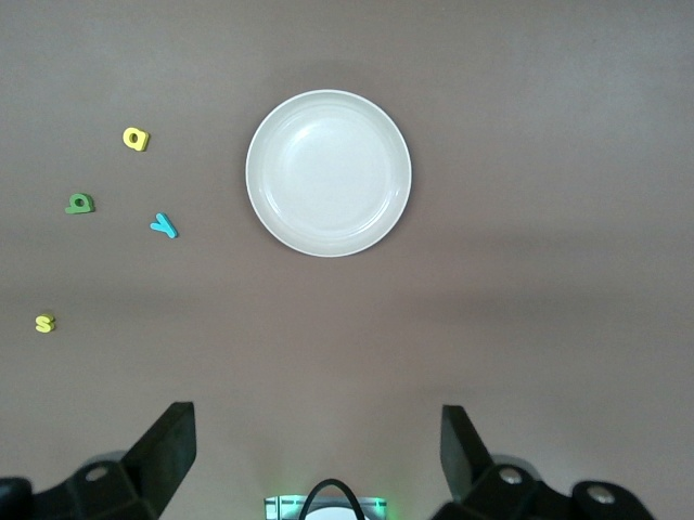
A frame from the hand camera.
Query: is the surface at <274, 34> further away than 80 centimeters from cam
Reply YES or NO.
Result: NO
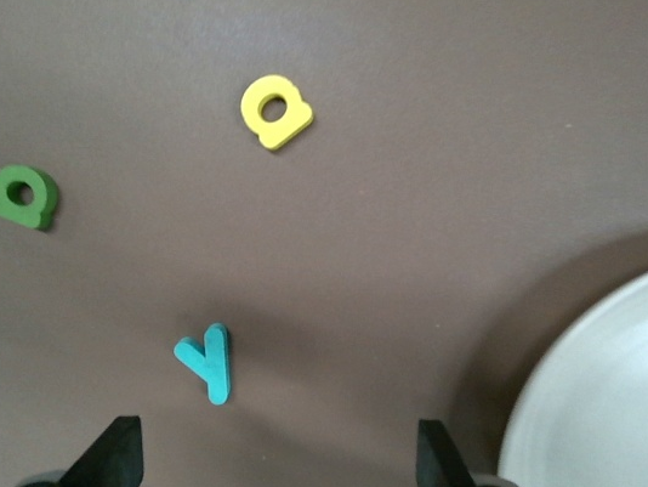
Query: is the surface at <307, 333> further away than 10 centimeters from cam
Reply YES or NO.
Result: YES
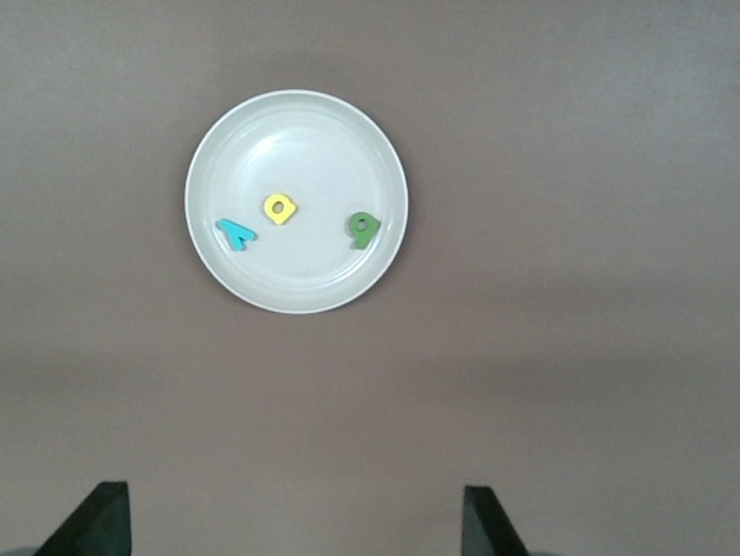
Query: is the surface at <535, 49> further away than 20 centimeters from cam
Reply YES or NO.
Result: YES
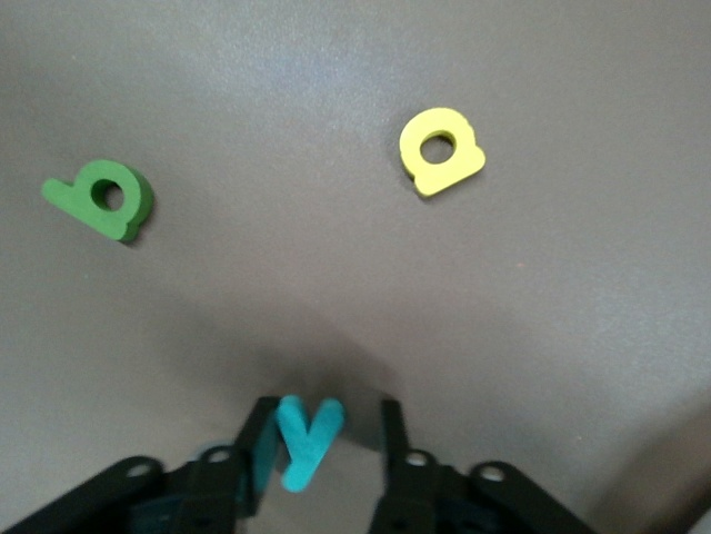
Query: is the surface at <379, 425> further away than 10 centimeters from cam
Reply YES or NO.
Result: YES
